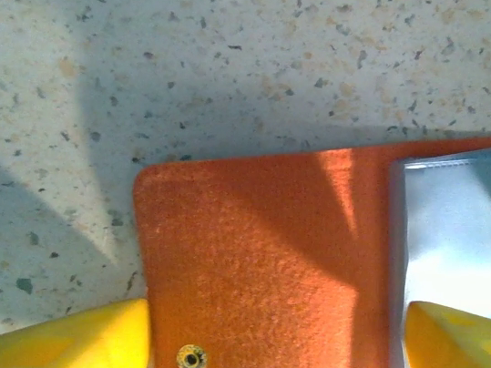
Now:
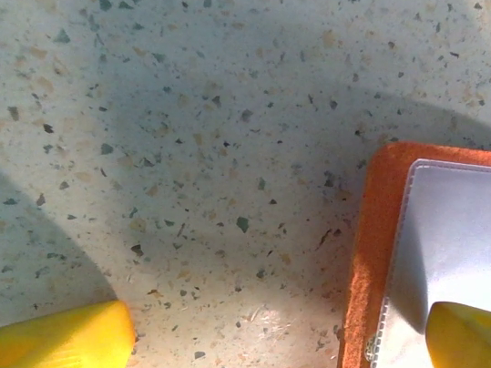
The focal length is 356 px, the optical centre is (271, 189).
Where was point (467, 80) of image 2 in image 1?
[262, 72]
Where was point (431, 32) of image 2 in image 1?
[195, 30]
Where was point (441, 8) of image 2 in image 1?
[200, 1]
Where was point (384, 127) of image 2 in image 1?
[168, 146]
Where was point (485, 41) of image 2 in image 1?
[271, 24]
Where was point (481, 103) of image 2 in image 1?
[289, 93]
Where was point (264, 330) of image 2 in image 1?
out of view
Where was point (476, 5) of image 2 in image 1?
out of view
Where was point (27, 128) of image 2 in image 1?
out of view
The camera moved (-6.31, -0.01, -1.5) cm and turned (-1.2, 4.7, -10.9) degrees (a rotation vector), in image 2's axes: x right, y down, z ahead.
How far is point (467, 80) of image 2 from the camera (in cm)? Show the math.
In image 1: (262, 72)
Lens distortion: small
With the camera's turn undone = (262, 72) rotated by (1.2, -4.7, 10.9) degrees = (256, 61)
Disparity in x = 256 - 467 = -211 px
Pixels from centre = 256 - 271 = -15 px
Depth = (focal length * move right - pixels from centre * move ahead) / disparity = (356 * (-6.31) - (-15) * (-1.5)) / (-211) = (-2246.36 - 22.5) / (-211) = -2268.86 / (-211) = 10.8 cm
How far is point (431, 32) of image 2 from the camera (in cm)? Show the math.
In image 1: (195, 30)
Lens distortion: small
With the camera's turn undone = (195, 30) rotated by (1.2, -4.7, 10.9) degrees = (196, 3)
Disparity in x = 196 - 431 = -235 px
Pixels from centre = 196 - 271 = -75 px
Depth = (focal length * move right - pixels from centre * move ahead) / disparity = (356 * (-6.31) - (-75) * (-1.5)) / (-235) = (-2246.36 - 112.5) / (-235) = -2358.86 / (-235) = 10.0 cm
